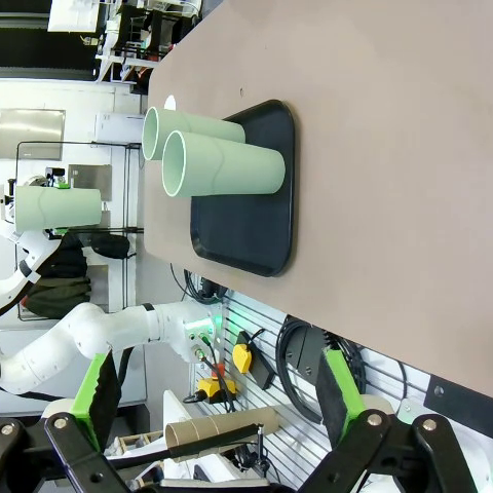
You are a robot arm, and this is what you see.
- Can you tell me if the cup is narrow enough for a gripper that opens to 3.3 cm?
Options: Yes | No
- No
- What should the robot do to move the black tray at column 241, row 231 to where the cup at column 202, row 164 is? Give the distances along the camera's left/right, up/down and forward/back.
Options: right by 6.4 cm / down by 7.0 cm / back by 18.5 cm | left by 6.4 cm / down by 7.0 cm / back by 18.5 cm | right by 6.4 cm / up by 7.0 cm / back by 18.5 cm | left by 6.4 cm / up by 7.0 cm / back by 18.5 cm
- left by 6.4 cm / up by 7.0 cm / back by 18.5 cm
